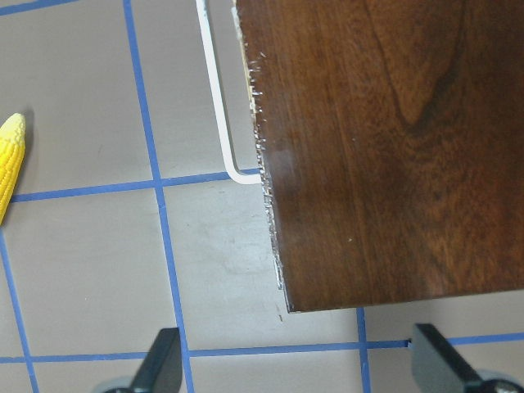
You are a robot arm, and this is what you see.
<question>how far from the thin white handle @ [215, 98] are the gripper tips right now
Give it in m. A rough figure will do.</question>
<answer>0.36</answer>
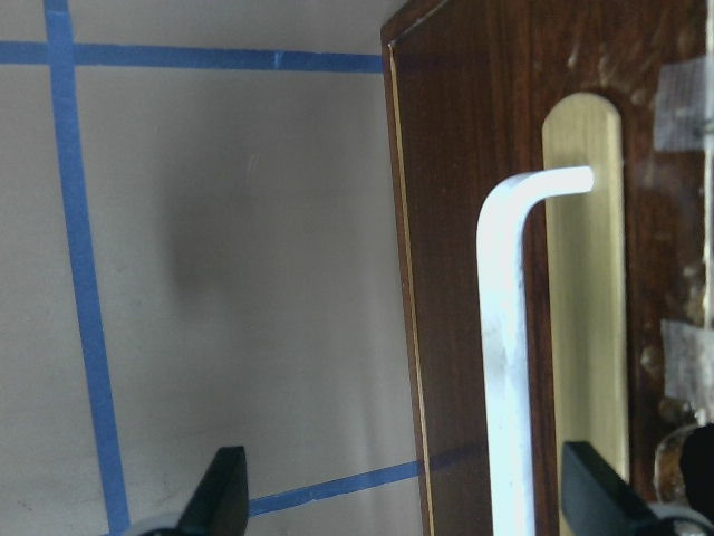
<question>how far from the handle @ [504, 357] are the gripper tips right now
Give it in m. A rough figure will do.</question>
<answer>0.05</answer>
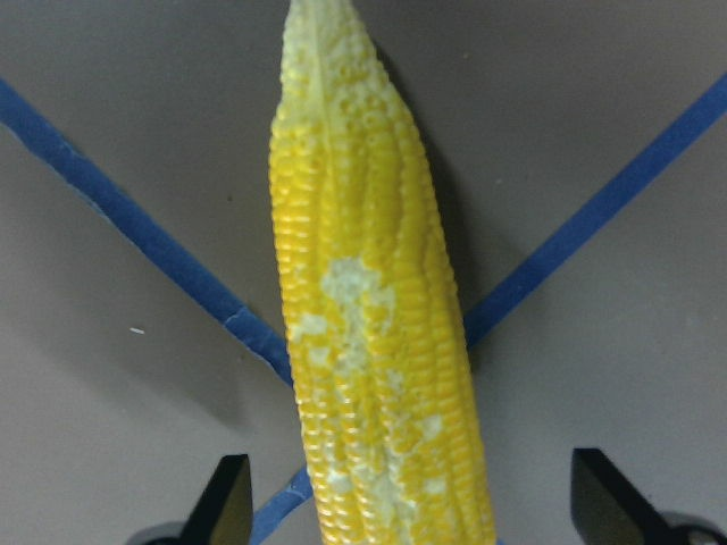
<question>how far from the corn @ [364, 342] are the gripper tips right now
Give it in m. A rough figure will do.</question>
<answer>0.05</answer>
